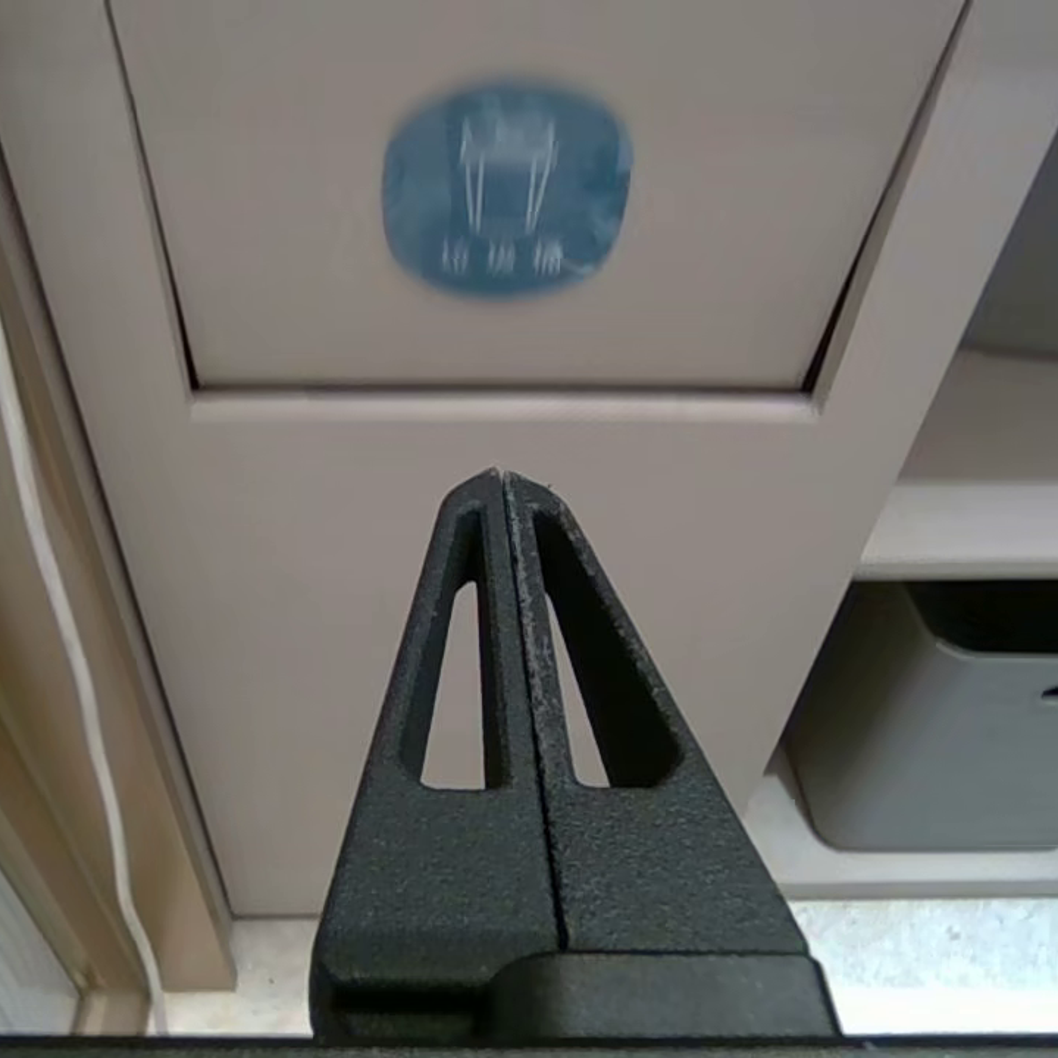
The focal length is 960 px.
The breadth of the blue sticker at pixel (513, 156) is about 9.9 centimeters.
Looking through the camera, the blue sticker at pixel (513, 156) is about 37.1 centimeters away.
